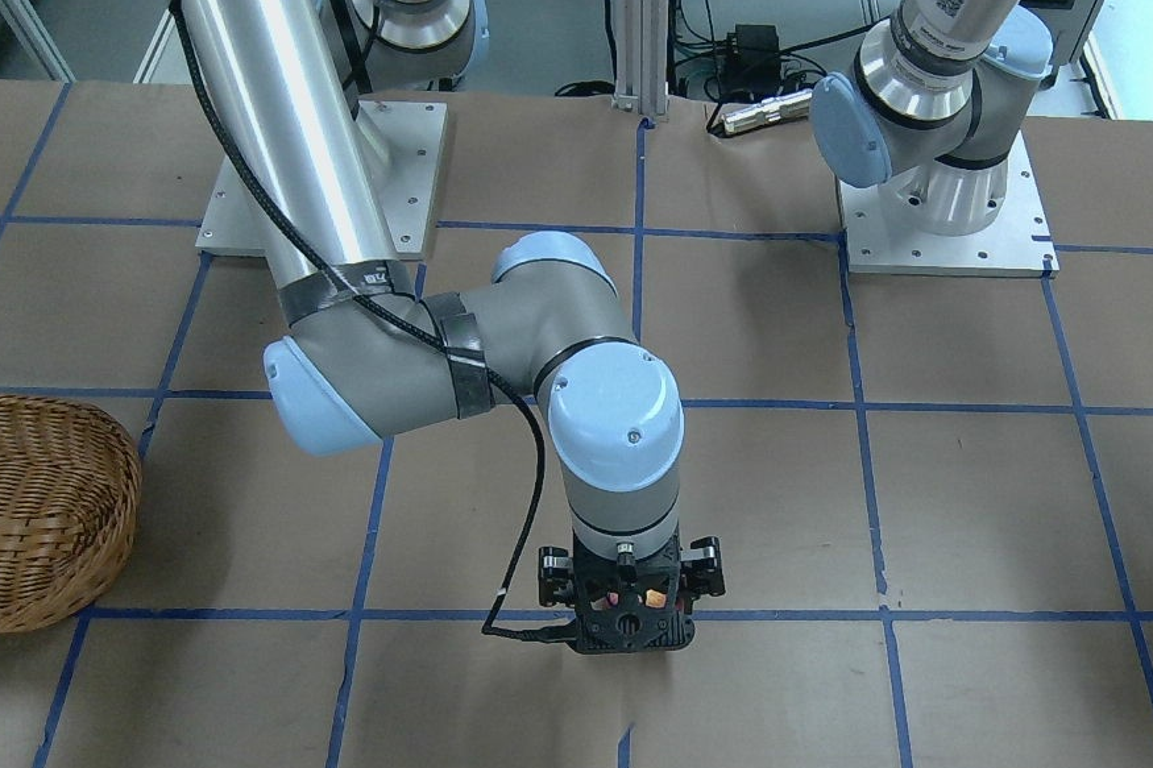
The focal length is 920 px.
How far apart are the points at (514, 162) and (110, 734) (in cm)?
76.2
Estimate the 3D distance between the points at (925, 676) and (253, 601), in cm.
61.8
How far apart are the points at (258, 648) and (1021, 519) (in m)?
0.734
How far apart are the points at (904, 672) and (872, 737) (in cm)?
6.7
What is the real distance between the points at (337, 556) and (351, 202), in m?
0.420
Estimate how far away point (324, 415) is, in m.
0.547
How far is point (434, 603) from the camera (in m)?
0.851
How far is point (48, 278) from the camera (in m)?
1.015
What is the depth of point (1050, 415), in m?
0.988
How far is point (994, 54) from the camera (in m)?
0.910
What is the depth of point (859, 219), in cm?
109.8
